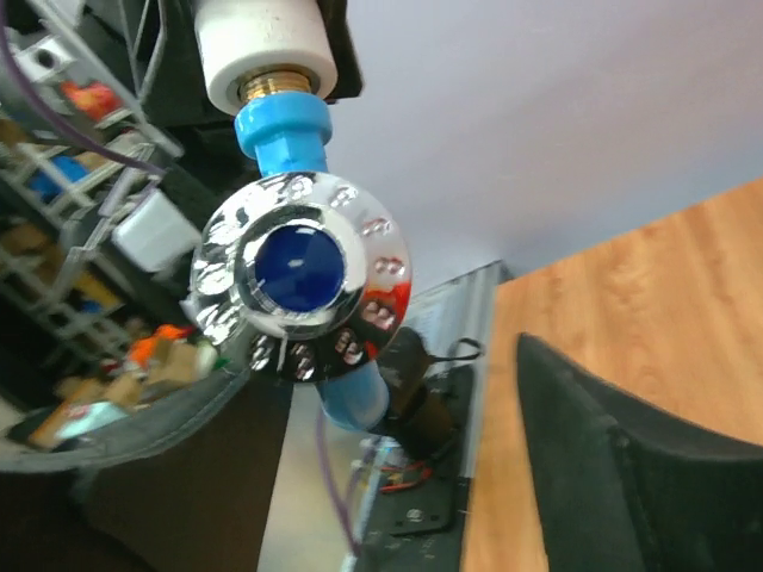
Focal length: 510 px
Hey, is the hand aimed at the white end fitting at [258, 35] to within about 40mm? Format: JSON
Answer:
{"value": false}
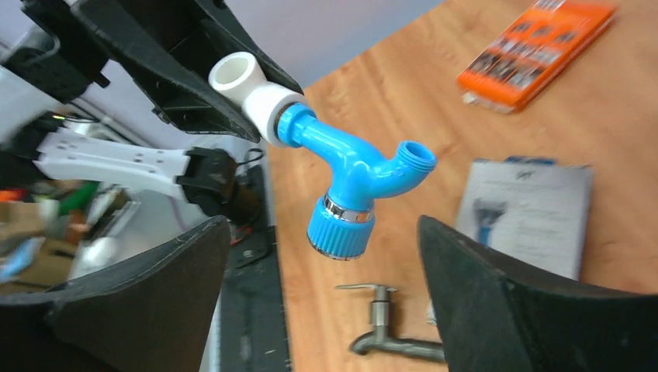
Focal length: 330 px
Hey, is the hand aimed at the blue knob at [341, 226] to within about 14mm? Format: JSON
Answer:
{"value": false}
